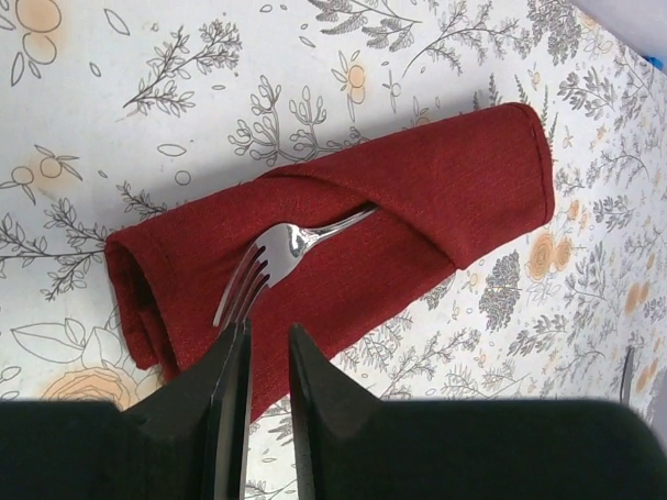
- fingers to the dark red cloth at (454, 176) forward along the gripper's axis: 107 millimeters
- the fork sideways distance from gripper: 6 millimeters right
- the dark red cloth lateral offset from jaws: 93 millimeters right
